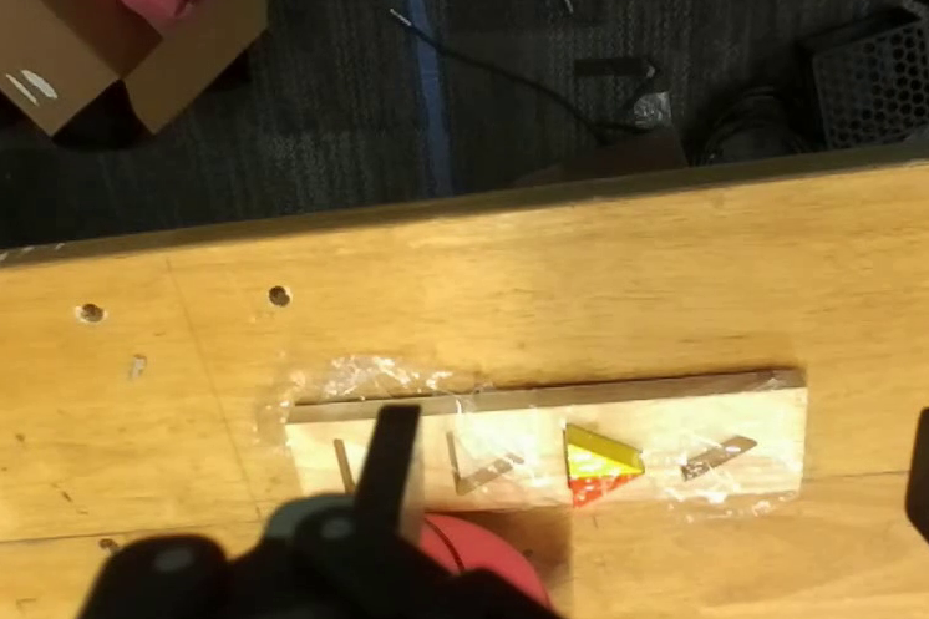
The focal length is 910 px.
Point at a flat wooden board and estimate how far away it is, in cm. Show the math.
Pixel: (768, 420)
Opposite edges: (295, 471), (805, 435)
Size in the image = sqrt((805 - 295)^2 + (471 - 435)^2) = 511 px
True size ≈ 21.5 cm
Distance = focal length * true size / size in the image = 910 * 21.5 / 511 = 38.3 cm
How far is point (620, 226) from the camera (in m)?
0.348
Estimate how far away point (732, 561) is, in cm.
43.0
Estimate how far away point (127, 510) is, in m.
0.433
